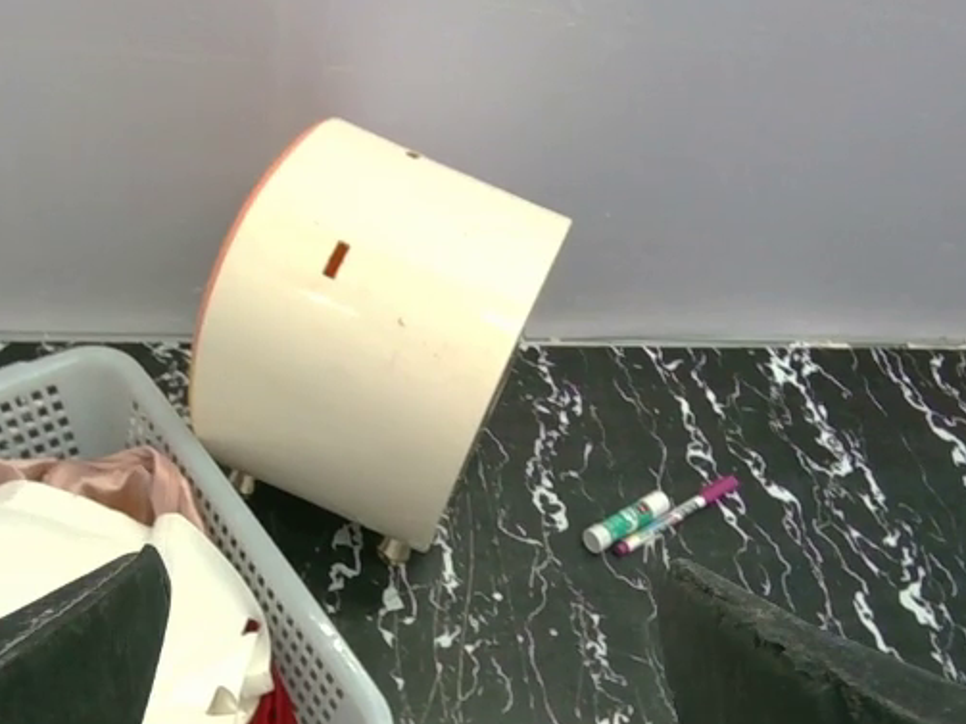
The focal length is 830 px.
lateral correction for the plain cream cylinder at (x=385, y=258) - Left.
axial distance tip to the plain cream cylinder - 29 cm.
